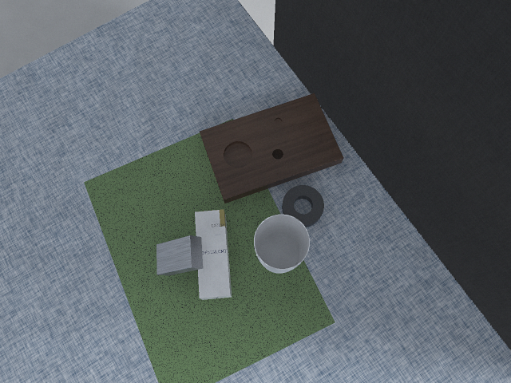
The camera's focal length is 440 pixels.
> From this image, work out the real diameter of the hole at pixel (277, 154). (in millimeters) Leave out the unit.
19
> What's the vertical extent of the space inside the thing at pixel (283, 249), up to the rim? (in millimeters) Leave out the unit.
98
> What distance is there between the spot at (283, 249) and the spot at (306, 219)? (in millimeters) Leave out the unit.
61
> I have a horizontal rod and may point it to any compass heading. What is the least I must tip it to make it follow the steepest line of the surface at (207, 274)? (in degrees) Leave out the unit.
0
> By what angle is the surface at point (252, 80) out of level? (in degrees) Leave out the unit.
0
